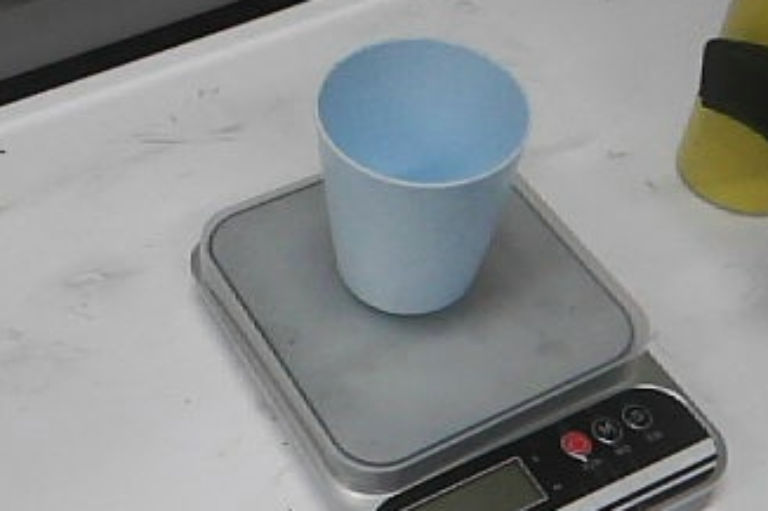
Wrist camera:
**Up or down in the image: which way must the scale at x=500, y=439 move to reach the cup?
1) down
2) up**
2

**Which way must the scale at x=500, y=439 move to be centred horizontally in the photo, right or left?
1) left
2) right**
1

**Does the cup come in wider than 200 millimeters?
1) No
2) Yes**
1

